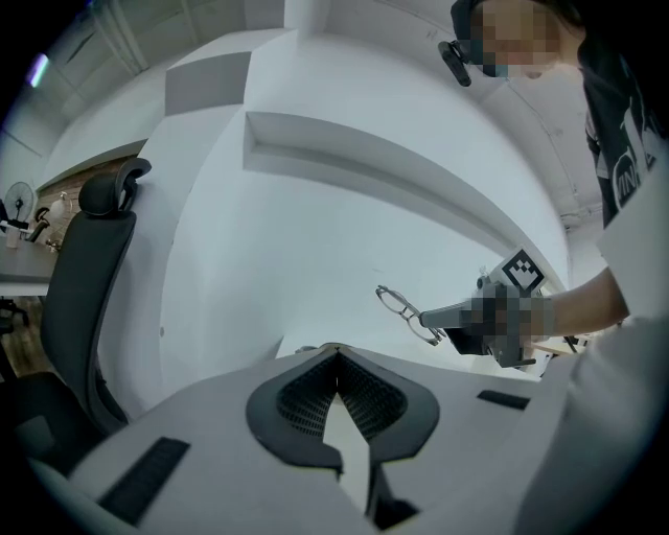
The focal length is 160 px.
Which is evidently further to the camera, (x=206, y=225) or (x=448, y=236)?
(x=448, y=236)

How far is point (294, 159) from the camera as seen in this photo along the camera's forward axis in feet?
1.82

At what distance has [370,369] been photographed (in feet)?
0.24

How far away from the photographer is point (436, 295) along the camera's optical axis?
0.62m

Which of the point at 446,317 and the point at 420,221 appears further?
the point at 420,221

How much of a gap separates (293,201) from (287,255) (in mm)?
203

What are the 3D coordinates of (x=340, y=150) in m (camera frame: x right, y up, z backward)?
(0.025, 0.472, -0.554)

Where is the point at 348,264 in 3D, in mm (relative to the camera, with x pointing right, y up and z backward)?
(51, 8, -555)

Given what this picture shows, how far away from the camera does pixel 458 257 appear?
0.66 meters

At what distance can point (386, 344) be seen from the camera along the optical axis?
0.55 metres

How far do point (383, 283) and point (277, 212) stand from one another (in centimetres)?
46.5

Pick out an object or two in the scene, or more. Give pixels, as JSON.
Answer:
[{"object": "glasses", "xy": [402, 306]}]

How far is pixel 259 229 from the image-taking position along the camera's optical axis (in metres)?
0.51

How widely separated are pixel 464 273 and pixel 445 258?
0.16 meters

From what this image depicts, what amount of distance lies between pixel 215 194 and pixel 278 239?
25.3 centimetres

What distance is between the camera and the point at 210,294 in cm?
45.8

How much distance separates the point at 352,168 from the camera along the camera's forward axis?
0.60 metres

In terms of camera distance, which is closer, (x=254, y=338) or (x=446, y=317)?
(x=446, y=317)
